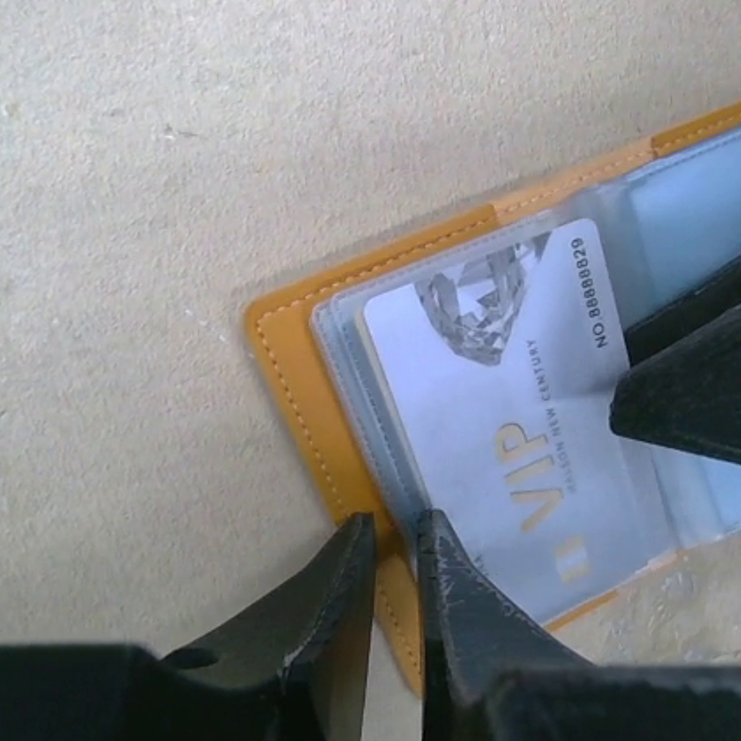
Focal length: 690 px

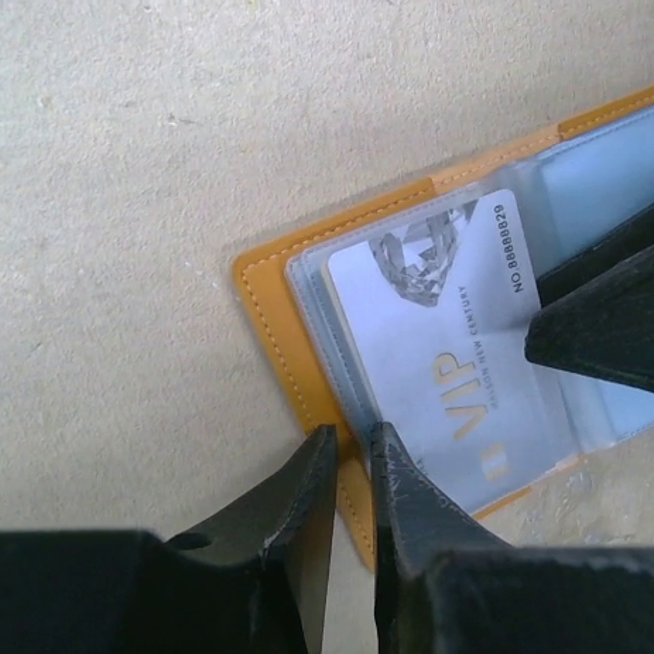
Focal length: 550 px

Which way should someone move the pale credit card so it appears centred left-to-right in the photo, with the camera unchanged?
Left.

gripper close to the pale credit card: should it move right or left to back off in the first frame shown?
Left.

